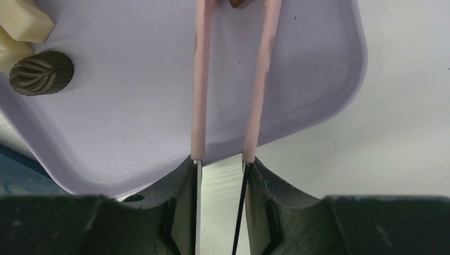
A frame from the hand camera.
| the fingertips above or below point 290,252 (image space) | above |
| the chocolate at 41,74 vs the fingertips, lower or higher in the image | higher |
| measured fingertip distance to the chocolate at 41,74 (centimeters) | 12.4 |
